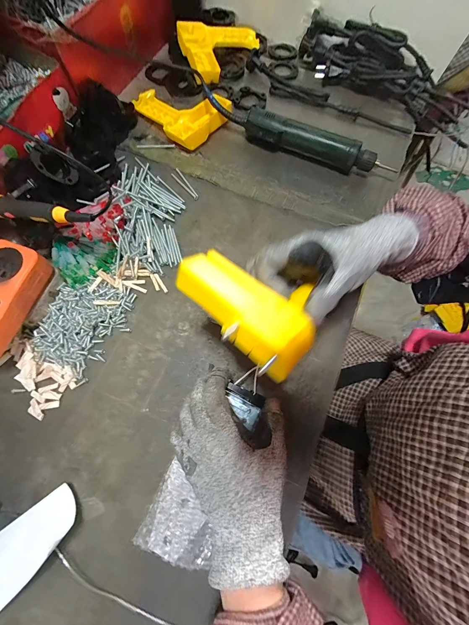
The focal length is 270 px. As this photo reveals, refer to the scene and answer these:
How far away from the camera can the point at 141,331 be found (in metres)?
0.338

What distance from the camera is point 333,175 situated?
0.438 m

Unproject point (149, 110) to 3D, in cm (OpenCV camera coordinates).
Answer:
(-14.4, -34.3, 45.1)

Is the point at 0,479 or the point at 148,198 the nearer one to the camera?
the point at 0,479

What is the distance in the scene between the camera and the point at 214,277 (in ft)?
0.713

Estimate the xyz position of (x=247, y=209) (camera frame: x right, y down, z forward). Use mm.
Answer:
(19, -154, 399)

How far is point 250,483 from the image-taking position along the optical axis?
225 millimetres

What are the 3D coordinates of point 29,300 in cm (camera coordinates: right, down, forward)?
(-22.9, -1.4, 29.8)

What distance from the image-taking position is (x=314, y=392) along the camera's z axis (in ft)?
1.052

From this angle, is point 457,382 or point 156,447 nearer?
point 457,382

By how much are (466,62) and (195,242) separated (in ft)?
3.375

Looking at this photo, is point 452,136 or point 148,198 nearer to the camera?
point 148,198

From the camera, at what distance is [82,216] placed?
0.280 metres

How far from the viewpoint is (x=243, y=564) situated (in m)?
0.205

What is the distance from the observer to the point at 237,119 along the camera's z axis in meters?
0.429

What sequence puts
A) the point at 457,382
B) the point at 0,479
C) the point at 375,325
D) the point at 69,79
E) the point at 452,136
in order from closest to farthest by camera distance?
the point at 457,382 < the point at 0,479 < the point at 69,79 < the point at 452,136 < the point at 375,325

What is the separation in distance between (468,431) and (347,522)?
268mm

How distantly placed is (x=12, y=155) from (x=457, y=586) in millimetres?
616

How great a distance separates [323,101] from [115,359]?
1.808 feet

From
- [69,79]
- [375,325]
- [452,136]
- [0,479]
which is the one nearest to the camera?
[0,479]

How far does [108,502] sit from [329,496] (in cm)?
31.3

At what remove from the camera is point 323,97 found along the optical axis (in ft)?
1.556

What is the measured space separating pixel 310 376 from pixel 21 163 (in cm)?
47.4
